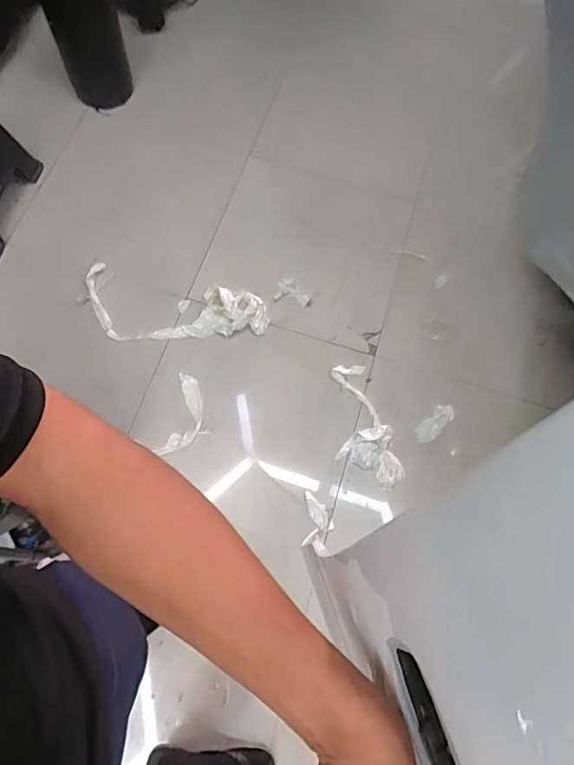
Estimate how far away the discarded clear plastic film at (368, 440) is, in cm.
141.5
